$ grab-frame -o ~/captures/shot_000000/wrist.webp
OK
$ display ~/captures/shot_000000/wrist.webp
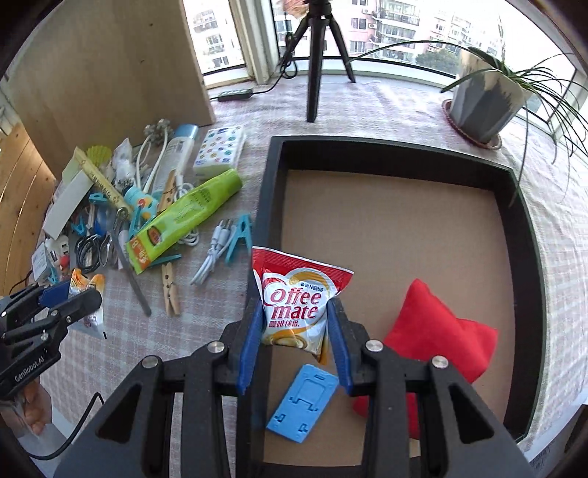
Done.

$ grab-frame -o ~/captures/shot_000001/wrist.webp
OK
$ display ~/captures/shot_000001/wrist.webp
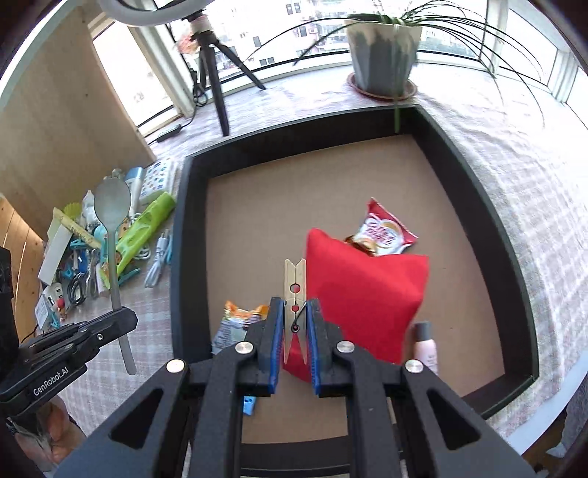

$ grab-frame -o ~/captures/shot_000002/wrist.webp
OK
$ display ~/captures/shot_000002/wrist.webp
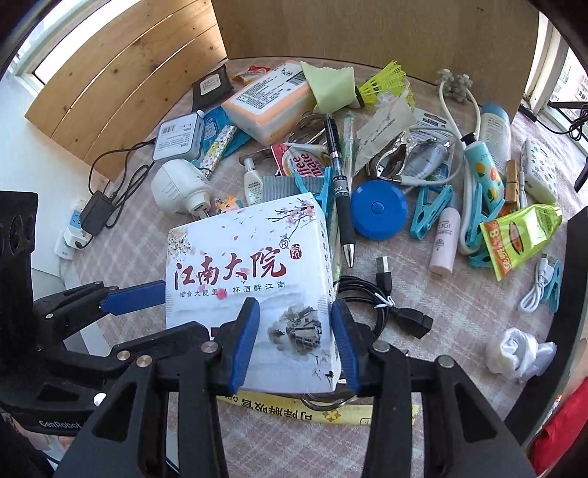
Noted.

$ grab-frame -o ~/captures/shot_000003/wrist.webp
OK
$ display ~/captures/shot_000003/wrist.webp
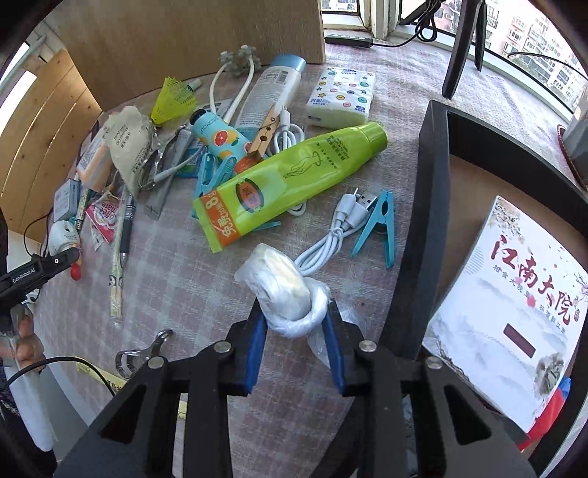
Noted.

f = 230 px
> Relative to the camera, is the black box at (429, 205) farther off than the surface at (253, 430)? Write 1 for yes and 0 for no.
0
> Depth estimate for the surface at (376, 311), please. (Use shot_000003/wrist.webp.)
14.5cm
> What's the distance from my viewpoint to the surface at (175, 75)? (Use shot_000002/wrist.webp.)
32.1cm
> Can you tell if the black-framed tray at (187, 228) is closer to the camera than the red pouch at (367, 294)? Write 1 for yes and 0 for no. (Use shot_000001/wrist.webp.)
0
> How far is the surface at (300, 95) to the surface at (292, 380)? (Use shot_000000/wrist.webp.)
39.8cm
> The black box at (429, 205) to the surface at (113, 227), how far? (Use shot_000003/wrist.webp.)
31.9cm
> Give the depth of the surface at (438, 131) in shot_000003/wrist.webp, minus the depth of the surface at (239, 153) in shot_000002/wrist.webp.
-13.3cm
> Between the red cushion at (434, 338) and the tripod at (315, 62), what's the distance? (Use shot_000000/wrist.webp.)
33.6cm
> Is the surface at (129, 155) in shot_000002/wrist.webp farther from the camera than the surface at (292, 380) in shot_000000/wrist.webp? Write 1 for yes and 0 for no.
1
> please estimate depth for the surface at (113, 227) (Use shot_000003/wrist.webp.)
21.6cm
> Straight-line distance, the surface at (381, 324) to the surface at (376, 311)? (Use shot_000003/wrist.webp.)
1.0cm
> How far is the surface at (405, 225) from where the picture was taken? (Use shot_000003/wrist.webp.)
15.5cm
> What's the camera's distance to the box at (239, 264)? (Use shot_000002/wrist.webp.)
14.3cm
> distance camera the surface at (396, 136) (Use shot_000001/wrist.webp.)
26.3cm
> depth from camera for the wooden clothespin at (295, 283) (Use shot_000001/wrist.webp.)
12.8cm
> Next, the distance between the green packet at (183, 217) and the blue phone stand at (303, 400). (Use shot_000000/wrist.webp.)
21.6cm
